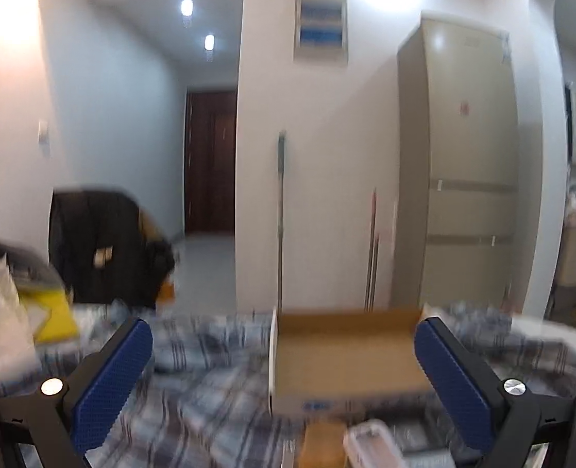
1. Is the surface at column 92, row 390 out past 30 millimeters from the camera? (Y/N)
Y
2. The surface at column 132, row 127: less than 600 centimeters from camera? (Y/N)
Y
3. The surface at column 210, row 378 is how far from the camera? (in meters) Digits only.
0.361
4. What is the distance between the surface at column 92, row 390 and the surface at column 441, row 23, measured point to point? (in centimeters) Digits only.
166.5
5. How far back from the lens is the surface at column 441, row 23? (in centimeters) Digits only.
111.6
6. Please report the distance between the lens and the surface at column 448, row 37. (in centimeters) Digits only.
112.9
